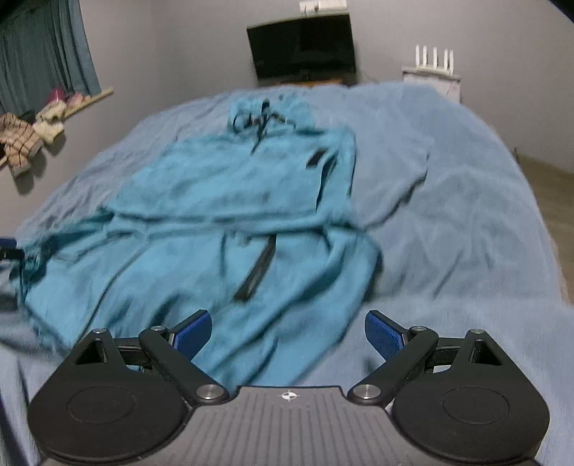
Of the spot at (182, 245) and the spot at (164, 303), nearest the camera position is the spot at (164, 303).
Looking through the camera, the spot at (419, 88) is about 758 mm away.
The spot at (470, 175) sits 464 mm from the camera.
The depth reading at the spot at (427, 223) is 422 mm.
